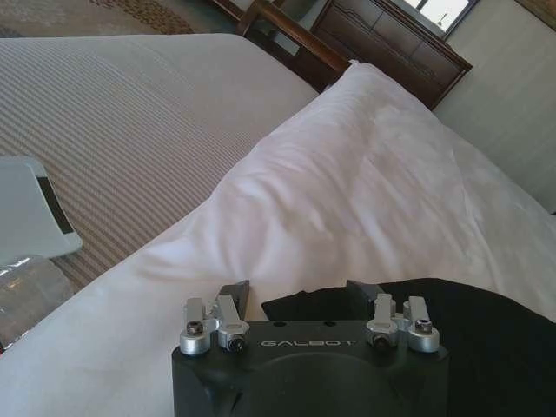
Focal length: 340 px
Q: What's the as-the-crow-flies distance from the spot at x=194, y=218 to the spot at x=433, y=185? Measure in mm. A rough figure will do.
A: I'd say 480 millimetres.
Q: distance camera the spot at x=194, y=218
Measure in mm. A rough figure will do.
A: It's roughly 276 millimetres from the lens.
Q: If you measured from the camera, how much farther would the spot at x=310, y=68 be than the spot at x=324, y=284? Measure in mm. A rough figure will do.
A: Something like 2545 millimetres.
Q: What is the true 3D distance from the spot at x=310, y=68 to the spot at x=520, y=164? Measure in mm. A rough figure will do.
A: Close to 2083 millimetres.
